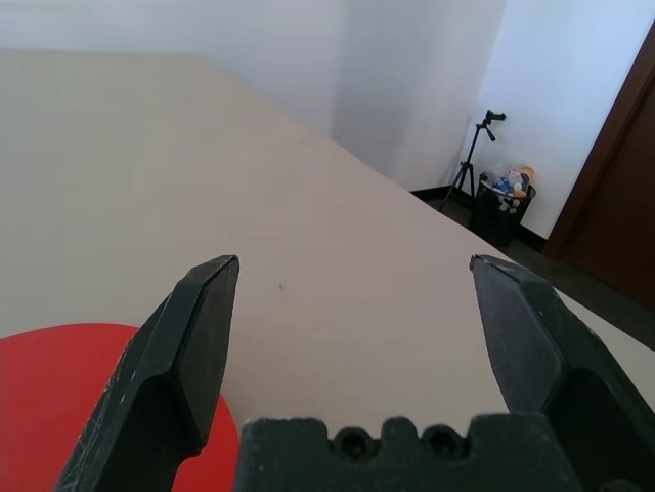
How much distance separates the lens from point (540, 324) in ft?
0.273

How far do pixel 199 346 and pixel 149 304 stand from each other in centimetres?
16.2

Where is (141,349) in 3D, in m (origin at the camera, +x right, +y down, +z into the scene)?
(-0.038, 0.022, 0.084)

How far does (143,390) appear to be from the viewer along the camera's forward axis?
77mm

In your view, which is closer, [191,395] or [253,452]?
[253,452]

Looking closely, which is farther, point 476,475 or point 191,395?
point 191,395

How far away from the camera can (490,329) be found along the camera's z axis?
106 millimetres

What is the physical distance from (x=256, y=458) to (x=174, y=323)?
0.139 ft

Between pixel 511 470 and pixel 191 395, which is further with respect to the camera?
pixel 191 395

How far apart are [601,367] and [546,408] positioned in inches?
0.53

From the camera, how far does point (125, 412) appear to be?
0.233 ft

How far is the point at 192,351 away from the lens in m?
0.089

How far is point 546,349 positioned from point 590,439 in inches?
0.66

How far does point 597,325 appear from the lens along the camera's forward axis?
257 mm

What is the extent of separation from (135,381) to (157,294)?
18.0cm

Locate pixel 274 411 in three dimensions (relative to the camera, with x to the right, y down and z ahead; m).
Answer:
(-0.021, 0.076, 0.184)

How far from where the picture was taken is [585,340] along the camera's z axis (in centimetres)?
7.8

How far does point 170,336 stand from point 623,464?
0.086 metres

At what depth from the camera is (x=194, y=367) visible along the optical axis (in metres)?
0.089

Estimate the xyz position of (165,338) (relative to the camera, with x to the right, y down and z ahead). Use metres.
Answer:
(-0.034, 0.020, 0.086)

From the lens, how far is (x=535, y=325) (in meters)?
0.085
